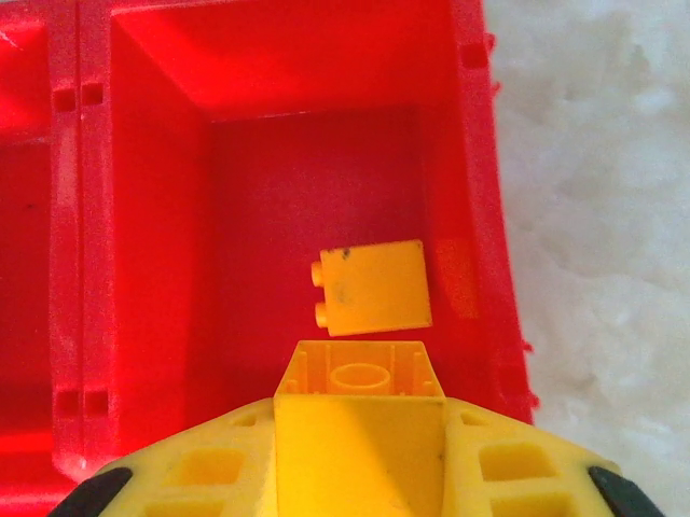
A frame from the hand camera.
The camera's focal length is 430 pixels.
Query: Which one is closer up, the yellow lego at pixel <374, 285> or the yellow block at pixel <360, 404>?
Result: yellow block
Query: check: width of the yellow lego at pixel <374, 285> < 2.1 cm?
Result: No
